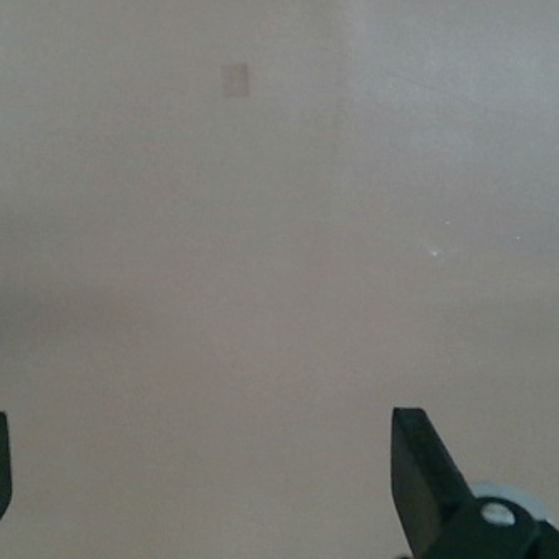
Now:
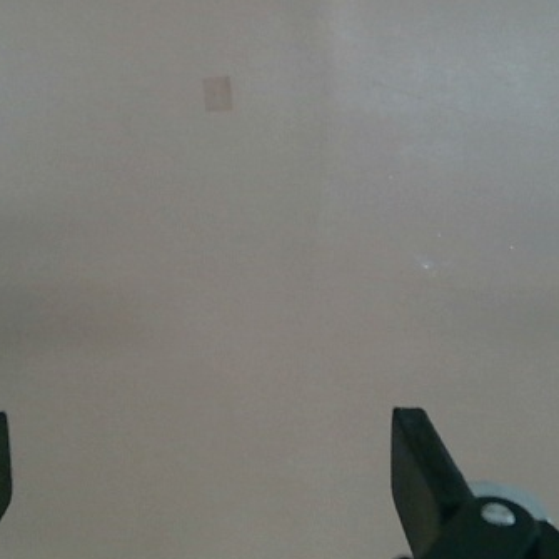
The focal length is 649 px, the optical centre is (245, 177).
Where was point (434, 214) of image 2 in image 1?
[443, 202]
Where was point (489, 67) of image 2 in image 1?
[501, 60]
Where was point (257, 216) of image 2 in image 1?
[271, 200]
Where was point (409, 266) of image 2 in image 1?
[418, 252]
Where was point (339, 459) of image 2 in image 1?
[345, 439]
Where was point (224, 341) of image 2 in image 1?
[236, 321]
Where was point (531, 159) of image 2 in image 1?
[539, 151]
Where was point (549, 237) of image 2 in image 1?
[555, 228]
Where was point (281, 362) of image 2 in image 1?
[290, 344]
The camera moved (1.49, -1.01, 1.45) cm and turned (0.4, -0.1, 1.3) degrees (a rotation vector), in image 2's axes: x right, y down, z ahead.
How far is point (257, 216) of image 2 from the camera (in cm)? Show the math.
Same point in image 1: (271, 200)
Lens distortion: small
With the camera's turn undone = (271, 200) rotated by (-0.4, 0.1, -1.3) degrees = (273, 204)
Disparity in x = 273 - 257 = 16 px
Pixels from centre = 273 - 245 = 28 px
Depth = (focal length * move right - pixels from centre * move ahead) / disparity = (649 * 1.49 - 28 * 1.45) / 16 = (967.01 - 40.6) / 16 = 926.41 / 16 = 57.9 cm
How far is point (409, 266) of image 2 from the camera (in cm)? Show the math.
Same point in image 1: (418, 252)
Lens distortion: small
With the camera's turn undone = (418, 252) rotated by (-0.4, 0.1, -1.3) degrees = (421, 253)
Disparity in y = 253 - 266 = -13 px
Pixels from centre = 253 - 177 = 76 px
Depth = (focal length * move down - pixels from centre * move ahead) / disparity = (649 * (-1.01) - 76 * 1.45) / (-13) = (-655.49 - 110.2) / (-13) = -765.69 / (-13) = 58.9 cm
